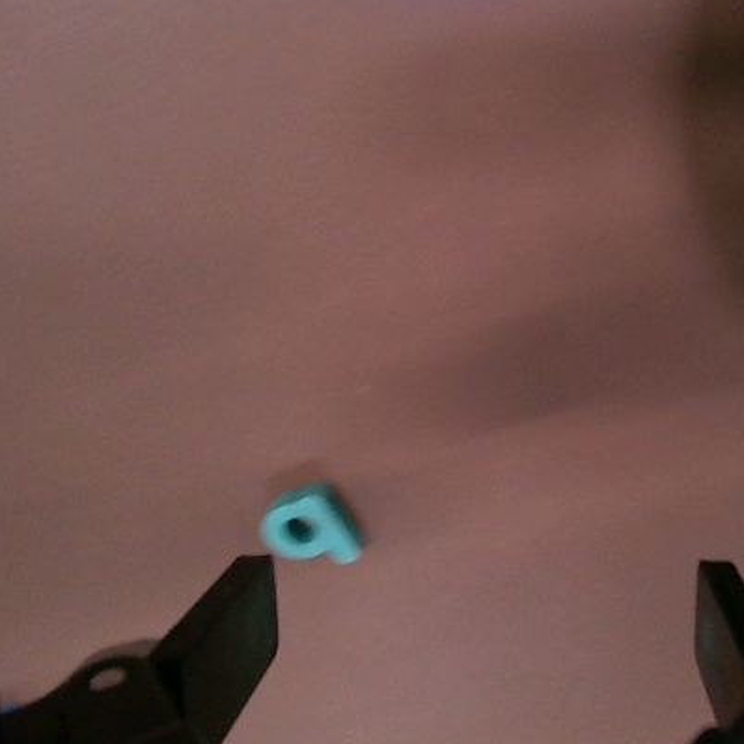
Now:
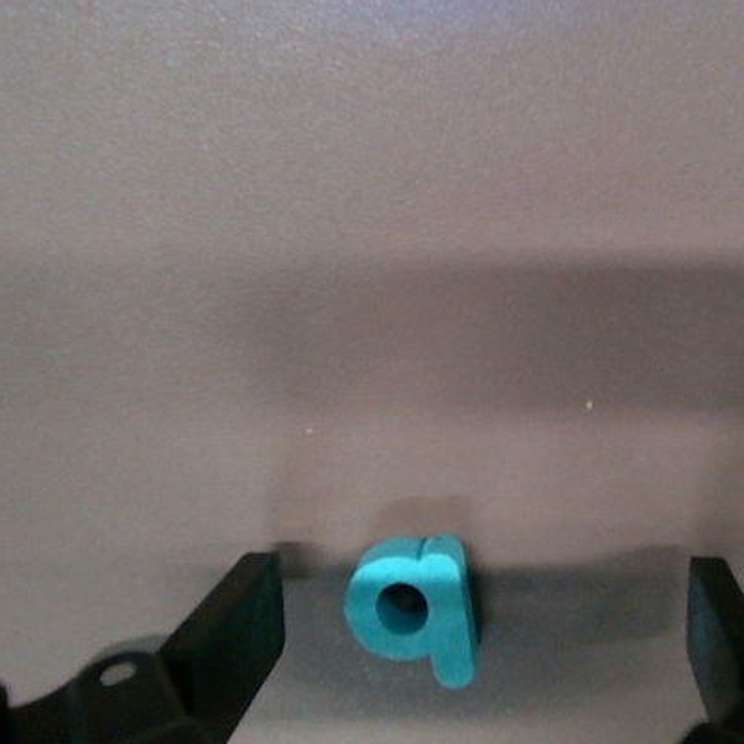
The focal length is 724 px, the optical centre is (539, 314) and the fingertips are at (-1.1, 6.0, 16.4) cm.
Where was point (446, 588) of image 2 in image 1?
[321, 515]
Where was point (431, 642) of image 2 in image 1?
[324, 544]
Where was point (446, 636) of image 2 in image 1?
[333, 539]
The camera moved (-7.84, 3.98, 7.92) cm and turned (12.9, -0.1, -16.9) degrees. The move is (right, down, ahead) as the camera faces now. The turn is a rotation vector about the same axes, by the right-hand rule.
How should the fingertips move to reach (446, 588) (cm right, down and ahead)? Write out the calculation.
Same point in image 1: (321, 515)
Lens distortion: small
With the camera's turn undone = (321, 515) rotated by (-12.9, 0.1, 16.9) degrees = (226, 621)
Parallax in x = 226 − 446 = -220 px
Pixels from centre = 226 − 539 = -313 px
Depth = (focal length × move right − pixels from centre × move ahead) / parallax = (724 × (-7.84) − (-313) × 7.92) / (-220) = (-5676.16 − (-2478.96)) / (-220) = -3197.2 / (-220) = 14.5 cm
Right of the camera = (x − centre x) × depth / focal length = (446 − 539) × 14.5 / 724 = -1.9 cm
Down from the camera = (y − centre y) × depth / focal length = (588 − 314) × 14.5 / 724 = 5.5 cm
Offset = (right, down, depth) − fingertips = (-1.9, 5.5, 14.5) − (-1.1, 6.0, 16.4) = (-0.8, -0.5, -1.9) cm
If I closed now, would that point be between the fingertips? yes
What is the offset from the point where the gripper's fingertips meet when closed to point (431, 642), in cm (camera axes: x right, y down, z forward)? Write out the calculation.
Same point in image 1: (324, 544)
Lens distortion: small
With the camera's turn undone = (324, 544) rotated by (-12.9, 0.1, 16.9) degrees = (217, 655)
Parallax in x = 217 − 431 = -214 px
Pixels from centre = 217 − 539 = -322 px
Depth = (focal length × move right − pixels from centre × move ahead) / parallax = (724 × (-7.84) − (-322) × 7.92) / (-214) = (-5676.16 − (-2550.24)) / (-214) = -3125.92 / (-214) = 14.6 cm
Right of the camera = (x − centre x) × depth / focal length = (431 − 539) × 14.6 / 724 = -2.2 cm
Down from the camera = (y − centre y) × depth / focal length = (642 − 314) × 14.6 / 724 = 6.6 cm
Offset = (right, down, depth) − fingertips = (-2.2, 6.6, 14.6) − (-1.1, 6.0, 16.4) = (-1.1, 0.6, -1.8) cm
If I closed now, would that point be between the fingertips? yes
